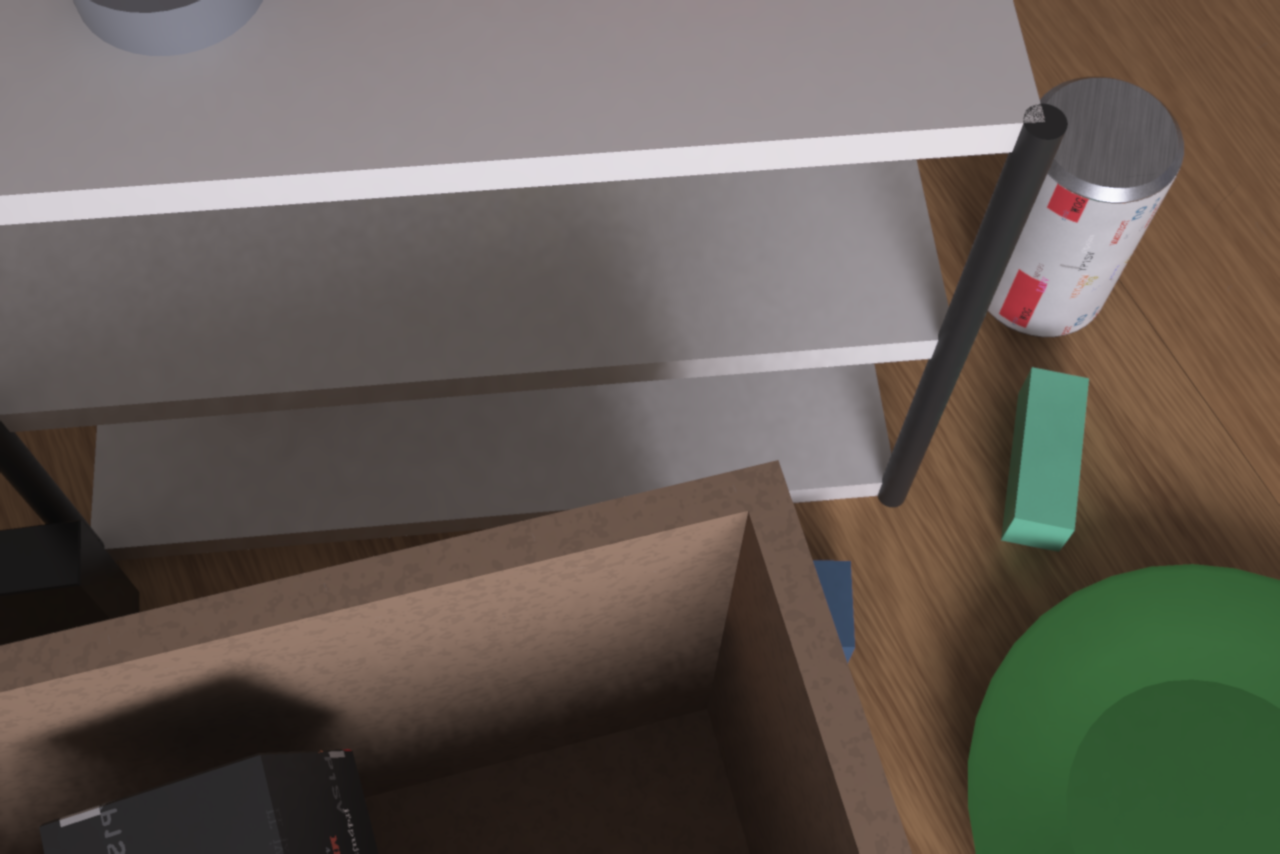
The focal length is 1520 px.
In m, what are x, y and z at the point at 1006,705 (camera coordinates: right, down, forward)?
(0.154, 0.117, 0.637)

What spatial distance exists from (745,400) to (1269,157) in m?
1.07

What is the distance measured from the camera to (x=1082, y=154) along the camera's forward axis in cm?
63.9

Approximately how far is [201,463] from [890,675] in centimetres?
32.2

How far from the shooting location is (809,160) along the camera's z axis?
1.506ft

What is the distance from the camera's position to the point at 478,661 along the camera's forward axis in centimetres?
51.6

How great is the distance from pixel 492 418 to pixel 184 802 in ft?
0.96

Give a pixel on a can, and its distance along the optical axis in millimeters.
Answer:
(1089,205), 638 millimeters

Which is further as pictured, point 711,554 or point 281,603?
point 711,554

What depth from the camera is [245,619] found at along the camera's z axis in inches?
17.31

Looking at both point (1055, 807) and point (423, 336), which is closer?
point (423, 336)

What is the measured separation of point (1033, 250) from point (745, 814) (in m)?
0.28

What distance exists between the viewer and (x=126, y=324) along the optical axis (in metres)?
0.57

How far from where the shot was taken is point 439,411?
0.70m

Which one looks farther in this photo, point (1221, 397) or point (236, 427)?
point (1221, 397)

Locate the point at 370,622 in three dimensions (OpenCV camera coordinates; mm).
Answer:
(-81, 59, 457)

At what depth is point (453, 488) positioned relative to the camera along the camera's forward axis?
68.3 cm

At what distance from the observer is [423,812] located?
0.63 metres
